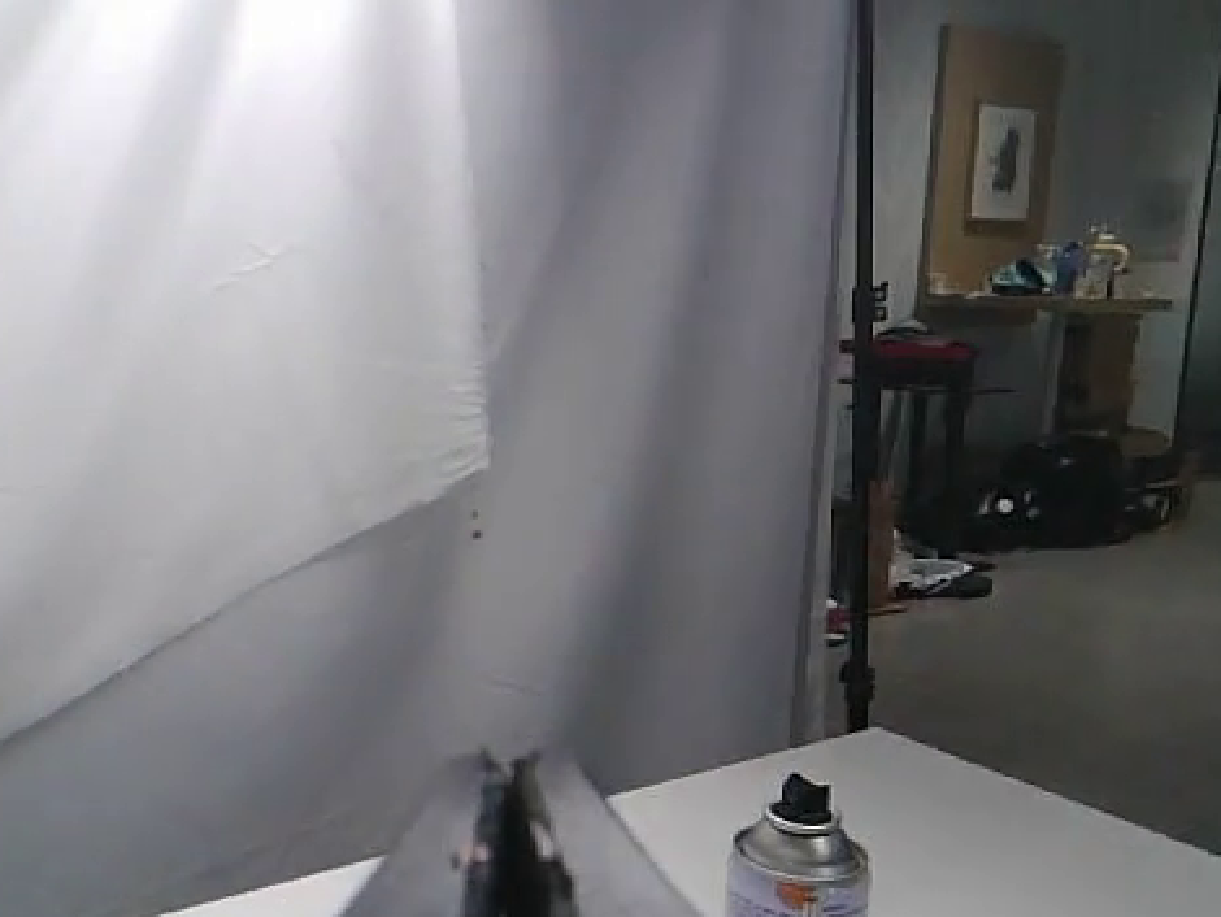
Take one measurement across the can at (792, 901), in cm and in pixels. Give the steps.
True span ≈ 5.7 cm
Endpoints: (729, 897), (866, 906)
Span in the image = √((866 - 729)² + (906 - 897)²) = 137 px
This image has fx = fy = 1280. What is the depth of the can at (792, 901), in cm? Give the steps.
Depth = focal length · true span / span in the image = 1280 · 5.7 / 137 = 53.3 cm
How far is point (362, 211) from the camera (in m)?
1.04
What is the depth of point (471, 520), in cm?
118.9
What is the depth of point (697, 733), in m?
1.42
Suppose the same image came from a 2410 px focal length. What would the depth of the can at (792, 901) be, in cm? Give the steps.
Depth = focal length · true span / span in the image = 2410 · 5.7 / 137 = 100.3 cm
